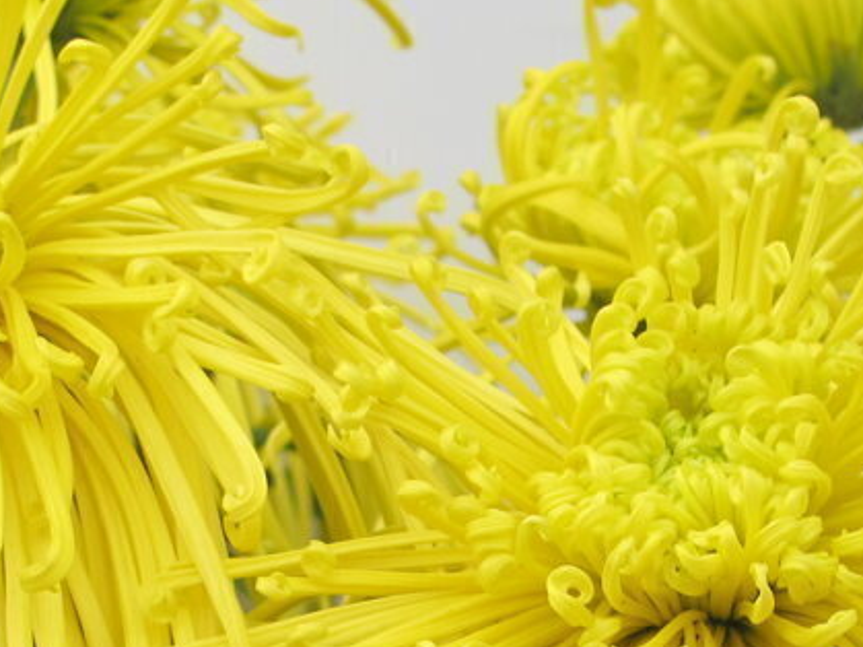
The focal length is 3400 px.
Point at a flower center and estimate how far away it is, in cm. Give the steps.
Pixel: (699, 470)
Edges: (666, 623), (730, 308)
Size in the image = √((730 - 666)² + (623 - 308)²) = 321 px
Real size ≈ 4.8 cm
Depth = focal length × real size / size in the image = 3400 × 4.8 / 321 = 50.8 cm
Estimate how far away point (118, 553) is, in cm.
52.0
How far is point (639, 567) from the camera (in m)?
0.50
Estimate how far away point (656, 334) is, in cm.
52.0
